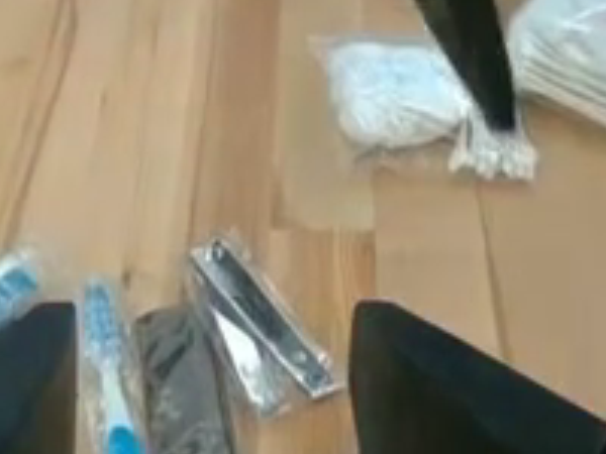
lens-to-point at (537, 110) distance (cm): 47
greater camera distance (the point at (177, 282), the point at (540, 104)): point at (540, 104)
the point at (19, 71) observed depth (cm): 51
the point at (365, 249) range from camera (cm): 42
